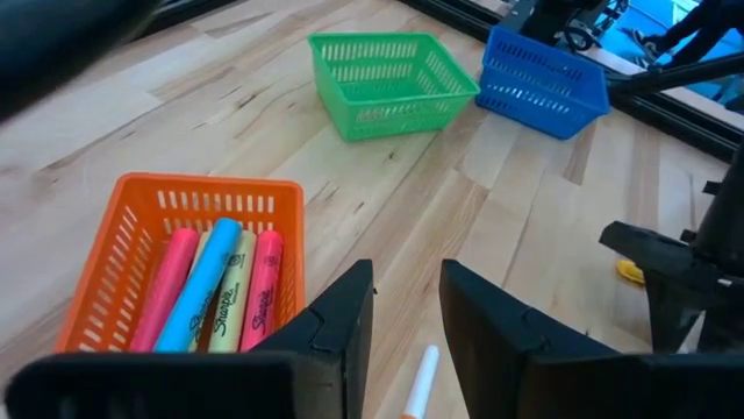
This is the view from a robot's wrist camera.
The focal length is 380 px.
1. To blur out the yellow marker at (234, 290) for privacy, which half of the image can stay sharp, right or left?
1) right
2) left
1
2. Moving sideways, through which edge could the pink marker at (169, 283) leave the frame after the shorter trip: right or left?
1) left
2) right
1
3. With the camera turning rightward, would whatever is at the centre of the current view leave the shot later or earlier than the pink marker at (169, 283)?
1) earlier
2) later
2
